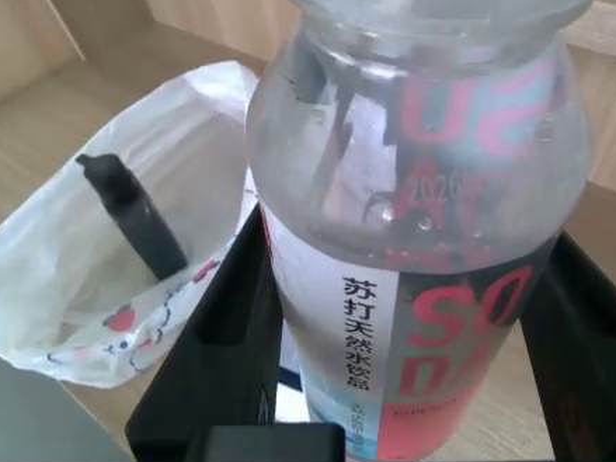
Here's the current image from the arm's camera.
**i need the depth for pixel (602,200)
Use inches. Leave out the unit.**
18.8

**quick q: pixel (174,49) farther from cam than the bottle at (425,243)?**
Yes.

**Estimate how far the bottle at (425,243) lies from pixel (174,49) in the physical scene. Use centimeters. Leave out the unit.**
85.6

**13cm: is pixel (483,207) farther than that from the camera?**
No.

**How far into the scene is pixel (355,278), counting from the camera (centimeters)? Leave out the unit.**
7.3

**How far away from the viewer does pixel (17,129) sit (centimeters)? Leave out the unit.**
71.2

